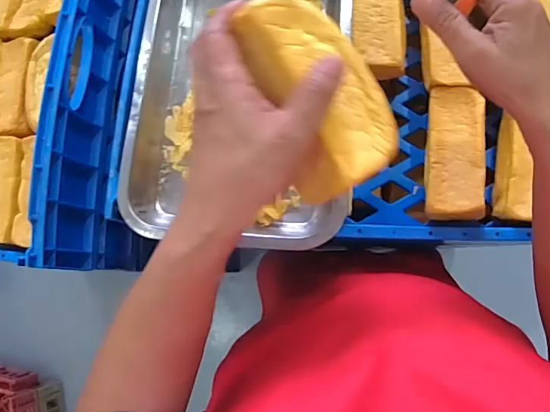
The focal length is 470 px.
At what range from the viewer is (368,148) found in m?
0.296

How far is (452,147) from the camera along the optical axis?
1.436 feet

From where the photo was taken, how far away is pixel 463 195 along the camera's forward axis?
41.9 centimetres

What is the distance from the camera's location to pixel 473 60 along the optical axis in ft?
0.916

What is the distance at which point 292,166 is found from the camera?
0.280 m

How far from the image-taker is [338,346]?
1.056 feet

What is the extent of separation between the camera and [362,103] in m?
0.301
